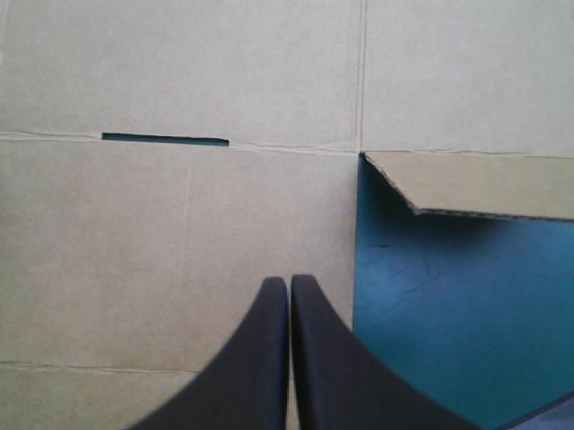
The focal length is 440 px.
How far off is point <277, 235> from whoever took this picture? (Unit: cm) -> Looks like 19.7 cm.
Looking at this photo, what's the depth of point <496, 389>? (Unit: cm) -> Around 18.7 cm.
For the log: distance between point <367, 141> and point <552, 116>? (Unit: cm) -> Roughly 8.4 cm in a straight line.
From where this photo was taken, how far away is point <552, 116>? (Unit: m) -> Somewhere near 0.204 m.
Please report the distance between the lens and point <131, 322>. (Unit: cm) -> It's roughly 19.3 cm from the lens.
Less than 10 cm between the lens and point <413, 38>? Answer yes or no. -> no
